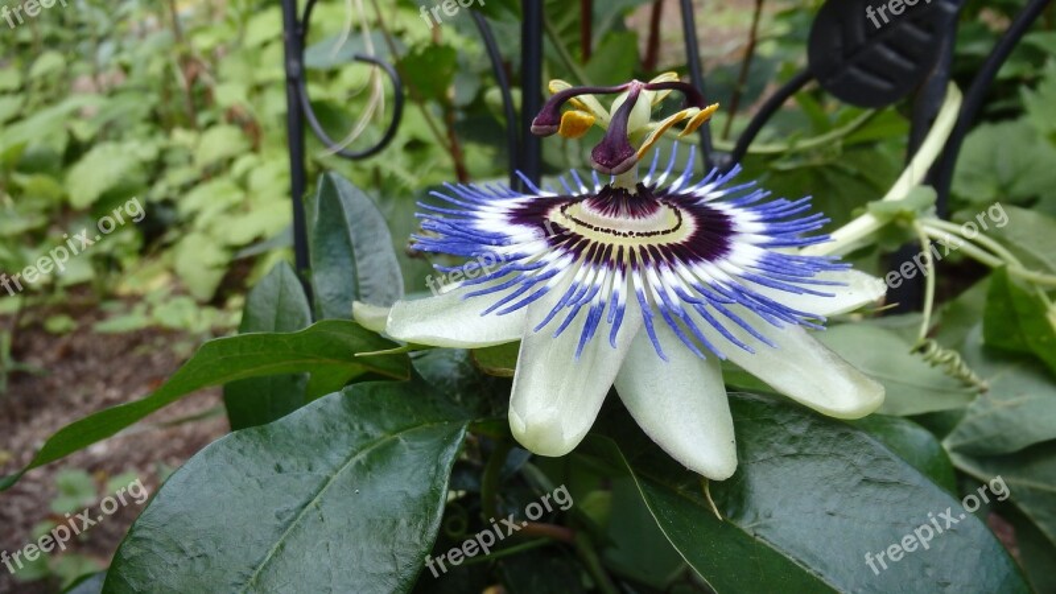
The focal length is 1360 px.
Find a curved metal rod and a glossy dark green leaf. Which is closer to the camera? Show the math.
Curved metal rod: at (504, 94), depth: about 29.4 cm
Glossy dark green leaf: at (271, 318), depth: about 26.6 cm
Depths: 26.6 < 29.4
Answer: glossy dark green leaf
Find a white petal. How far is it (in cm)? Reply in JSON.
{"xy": [804, 370], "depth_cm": 21.5}
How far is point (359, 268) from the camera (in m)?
0.26
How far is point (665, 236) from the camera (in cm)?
23.4
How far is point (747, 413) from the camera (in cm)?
22.3
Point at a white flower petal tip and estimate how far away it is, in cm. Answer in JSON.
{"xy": [564, 379], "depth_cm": 21.1}
